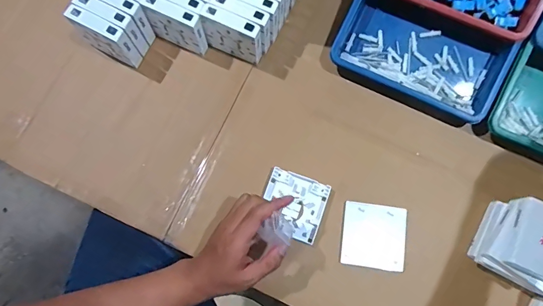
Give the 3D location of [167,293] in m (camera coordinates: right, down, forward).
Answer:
(-0.122, 0.165, 0.446)

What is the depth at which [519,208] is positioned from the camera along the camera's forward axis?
0.48 metres

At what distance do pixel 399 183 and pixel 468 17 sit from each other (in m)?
0.26

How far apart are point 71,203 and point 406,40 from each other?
3.822 feet

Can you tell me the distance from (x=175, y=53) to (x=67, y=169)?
0.783ft

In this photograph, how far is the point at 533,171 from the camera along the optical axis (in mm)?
536

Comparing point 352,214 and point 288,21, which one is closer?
point 352,214

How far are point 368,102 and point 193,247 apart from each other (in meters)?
0.35

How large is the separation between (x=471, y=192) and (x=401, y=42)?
9.71 inches

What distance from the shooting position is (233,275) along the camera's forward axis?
1.483ft

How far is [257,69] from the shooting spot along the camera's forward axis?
0.59m

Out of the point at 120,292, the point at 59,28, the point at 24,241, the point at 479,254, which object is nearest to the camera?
the point at 120,292

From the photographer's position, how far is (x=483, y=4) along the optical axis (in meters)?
0.54

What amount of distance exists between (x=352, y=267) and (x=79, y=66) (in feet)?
1.68

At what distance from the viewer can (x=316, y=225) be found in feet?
1.74

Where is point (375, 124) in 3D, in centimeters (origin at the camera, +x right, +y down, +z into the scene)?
(16.7, -4.5, 60.8)

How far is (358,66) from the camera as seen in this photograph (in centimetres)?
57.5

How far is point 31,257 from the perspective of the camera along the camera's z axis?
1.24 meters

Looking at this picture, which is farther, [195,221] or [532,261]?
[195,221]

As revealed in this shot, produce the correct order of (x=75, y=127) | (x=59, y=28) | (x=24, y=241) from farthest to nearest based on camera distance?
(x=24, y=241) > (x=59, y=28) > (x=75, y=127)

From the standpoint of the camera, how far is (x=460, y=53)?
57.0 cm

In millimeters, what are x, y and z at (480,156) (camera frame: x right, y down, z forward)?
(308, 5, 558)

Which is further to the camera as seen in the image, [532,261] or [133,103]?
[133,103]
